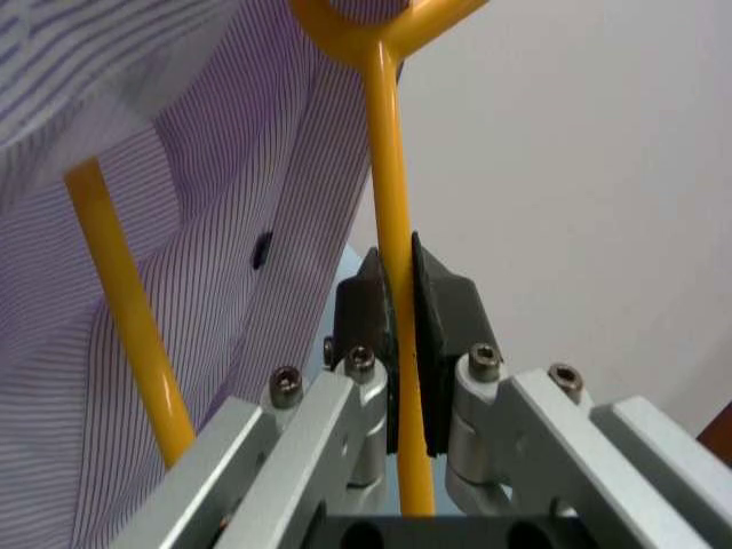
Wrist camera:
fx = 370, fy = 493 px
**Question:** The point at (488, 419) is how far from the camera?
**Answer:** 8.3 centimetres

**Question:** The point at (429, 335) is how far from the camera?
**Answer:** 10.3 centimetres

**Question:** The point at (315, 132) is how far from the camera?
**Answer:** 15.7 centimetres

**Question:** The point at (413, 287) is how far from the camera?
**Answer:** 12.6 centimetres

